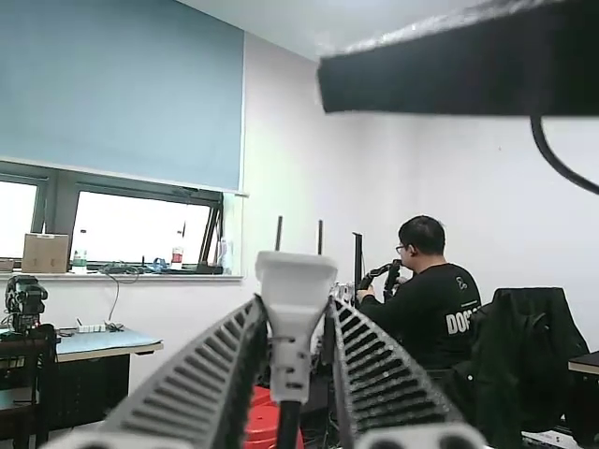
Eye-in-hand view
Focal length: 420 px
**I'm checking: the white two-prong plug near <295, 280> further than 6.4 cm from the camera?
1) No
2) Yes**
2

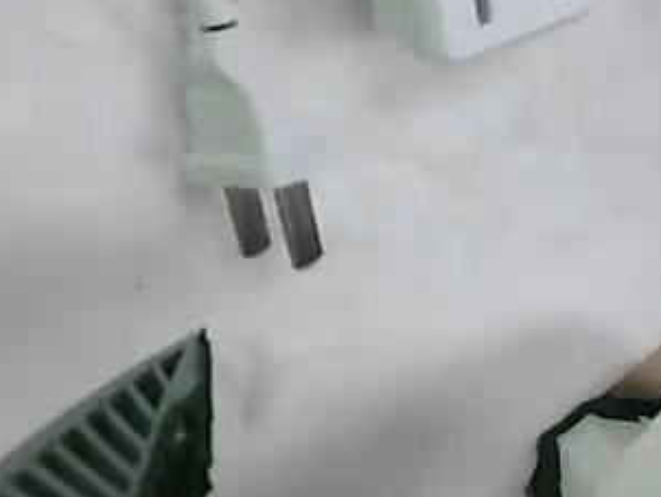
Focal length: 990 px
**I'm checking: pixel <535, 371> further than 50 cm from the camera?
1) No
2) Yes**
1

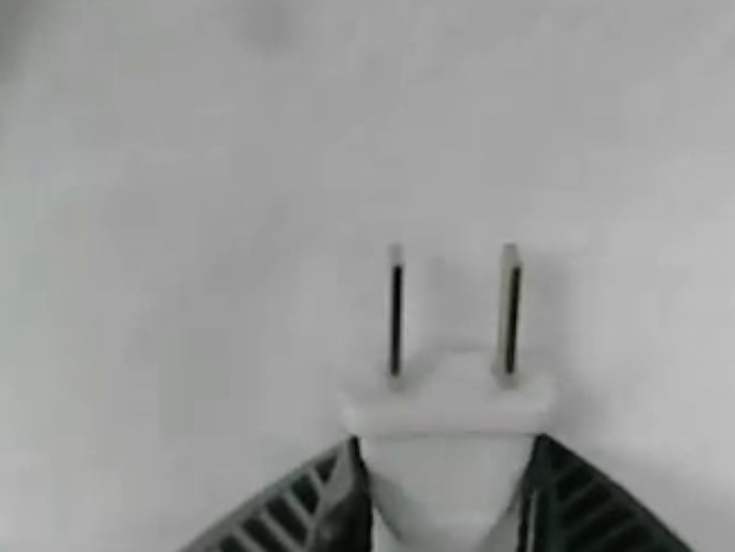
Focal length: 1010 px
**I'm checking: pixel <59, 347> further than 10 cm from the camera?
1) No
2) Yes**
2

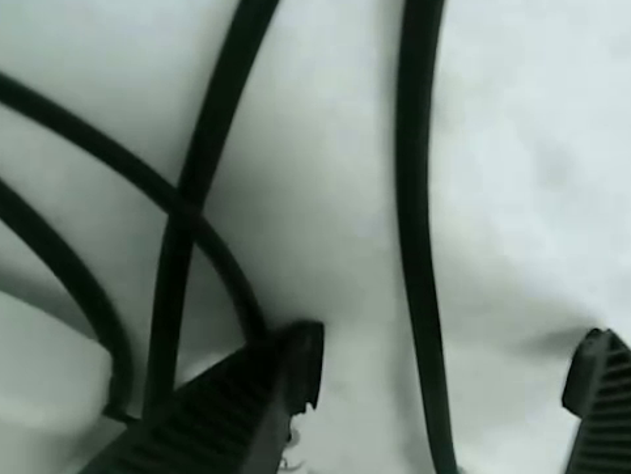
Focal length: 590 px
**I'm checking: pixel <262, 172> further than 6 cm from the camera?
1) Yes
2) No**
1

